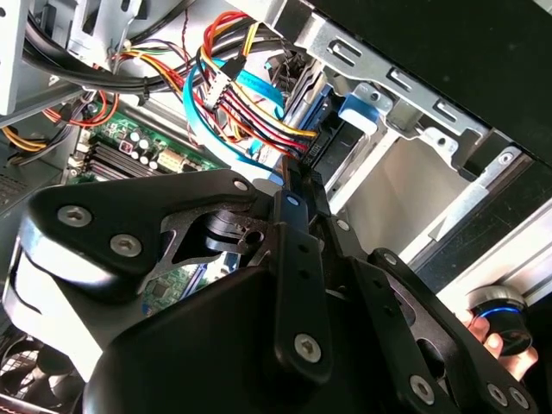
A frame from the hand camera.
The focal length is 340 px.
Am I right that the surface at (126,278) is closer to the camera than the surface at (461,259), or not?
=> yes
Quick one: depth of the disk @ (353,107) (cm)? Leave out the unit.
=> 14.0
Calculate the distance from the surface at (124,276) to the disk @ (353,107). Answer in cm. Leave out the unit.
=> 11.0
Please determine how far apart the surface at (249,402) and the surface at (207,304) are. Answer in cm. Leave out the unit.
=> 2.2
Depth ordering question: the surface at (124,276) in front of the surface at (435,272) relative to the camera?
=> yes
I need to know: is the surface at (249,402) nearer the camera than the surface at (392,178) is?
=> yes
